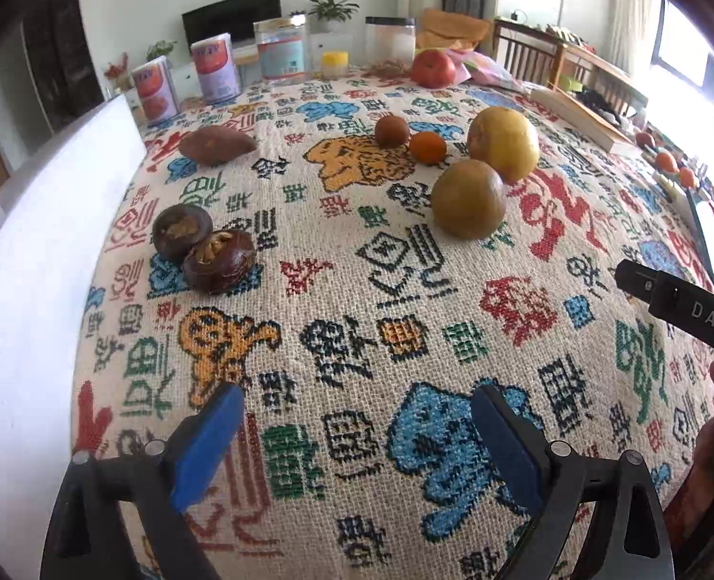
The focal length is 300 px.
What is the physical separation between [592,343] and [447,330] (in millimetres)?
94

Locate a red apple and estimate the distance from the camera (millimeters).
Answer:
(433, 68), 338 millimeters

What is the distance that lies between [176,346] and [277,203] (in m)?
0.118

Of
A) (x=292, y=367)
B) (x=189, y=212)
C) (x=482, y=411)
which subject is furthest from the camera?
(x=189, y=212)

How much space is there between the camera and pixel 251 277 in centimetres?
16.1

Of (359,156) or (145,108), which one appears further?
(145,108)

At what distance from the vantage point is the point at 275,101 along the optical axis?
1.115 ft

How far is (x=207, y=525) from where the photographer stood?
8.6 cm

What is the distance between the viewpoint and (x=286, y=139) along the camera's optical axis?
0.858ft

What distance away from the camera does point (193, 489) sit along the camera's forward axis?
60 millimetres

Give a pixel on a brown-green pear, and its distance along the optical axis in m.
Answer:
[469, 198], 0.151 m

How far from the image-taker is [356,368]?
13.0 centimetres

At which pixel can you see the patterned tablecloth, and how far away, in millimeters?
[360, 298], 150 millimeters

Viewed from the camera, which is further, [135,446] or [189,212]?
[189,212]

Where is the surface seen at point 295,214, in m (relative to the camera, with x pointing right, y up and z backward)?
(-0.041, 0.050, -0.191)

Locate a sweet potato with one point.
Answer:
(216,145)

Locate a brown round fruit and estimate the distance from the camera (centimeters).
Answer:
(392, 131), 23.0 centimeters

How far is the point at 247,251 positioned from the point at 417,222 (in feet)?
0.348

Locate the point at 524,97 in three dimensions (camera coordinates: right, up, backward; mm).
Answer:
(314, 367, -402)

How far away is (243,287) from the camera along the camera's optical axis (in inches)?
6.21

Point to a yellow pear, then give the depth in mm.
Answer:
[504,143], 174 mm

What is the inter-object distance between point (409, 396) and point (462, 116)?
0.329 meters

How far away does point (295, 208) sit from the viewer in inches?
7.70
